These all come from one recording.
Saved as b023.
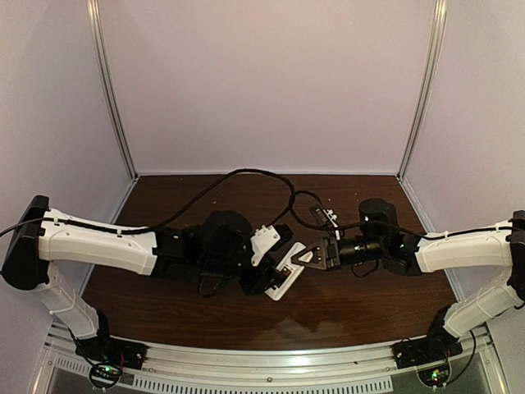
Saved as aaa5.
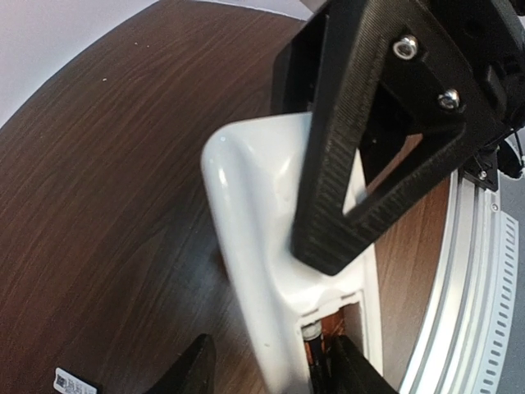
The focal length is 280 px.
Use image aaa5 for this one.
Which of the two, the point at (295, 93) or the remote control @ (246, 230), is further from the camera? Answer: the point at (295, 93)
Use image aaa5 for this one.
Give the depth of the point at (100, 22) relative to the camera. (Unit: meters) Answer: about 0.461 metres
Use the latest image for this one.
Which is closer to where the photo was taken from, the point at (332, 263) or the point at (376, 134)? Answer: the point at (332, 263)
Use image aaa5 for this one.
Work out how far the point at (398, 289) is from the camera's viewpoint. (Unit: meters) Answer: about 0.240 metres
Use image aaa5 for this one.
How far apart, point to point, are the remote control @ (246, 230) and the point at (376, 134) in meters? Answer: about 0.059 metres
